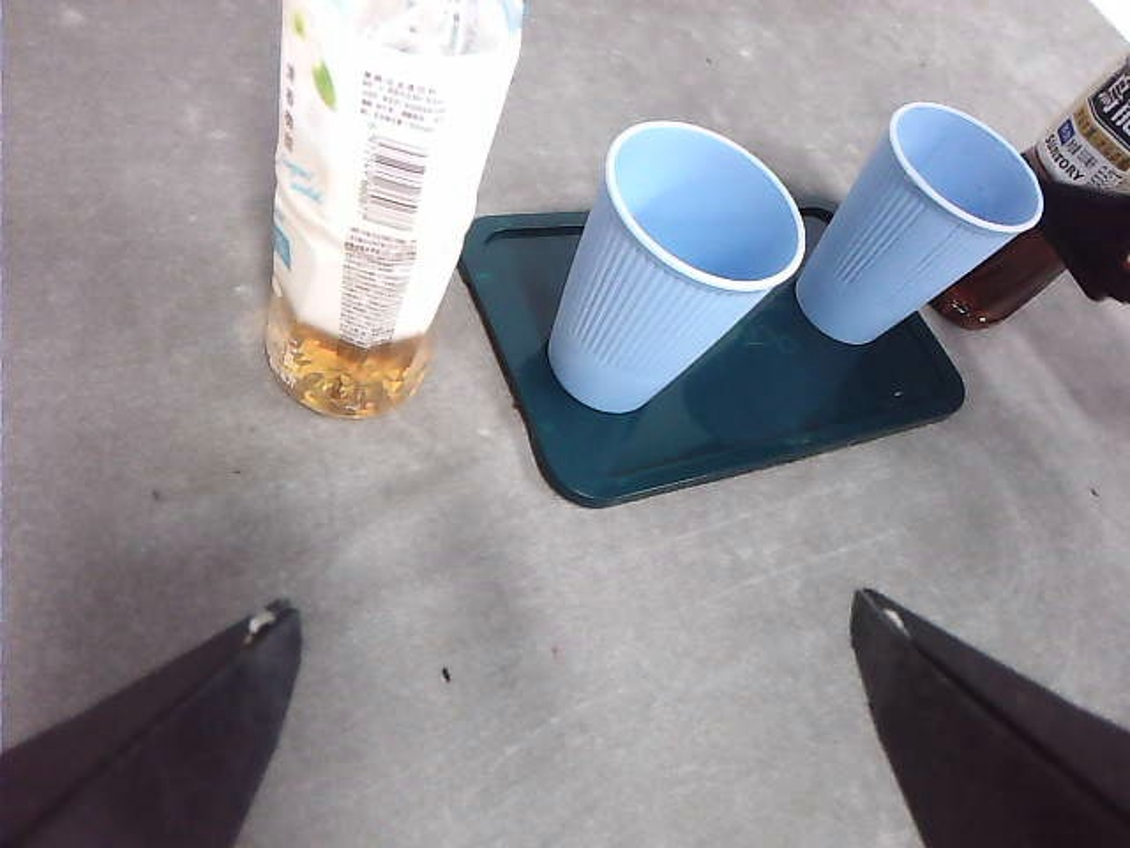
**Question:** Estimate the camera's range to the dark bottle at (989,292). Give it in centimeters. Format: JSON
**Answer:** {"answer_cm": 48.9}

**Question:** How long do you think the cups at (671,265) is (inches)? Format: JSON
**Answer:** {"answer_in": 4.8}

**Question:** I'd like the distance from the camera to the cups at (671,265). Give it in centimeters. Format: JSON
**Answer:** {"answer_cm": 28.2}

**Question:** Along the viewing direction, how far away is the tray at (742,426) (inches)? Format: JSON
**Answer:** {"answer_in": 15.6}

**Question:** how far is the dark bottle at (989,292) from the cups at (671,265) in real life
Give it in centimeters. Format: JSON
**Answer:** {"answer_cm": 30.1}

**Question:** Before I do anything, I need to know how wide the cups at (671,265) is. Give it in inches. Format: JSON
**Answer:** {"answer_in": 3.0}

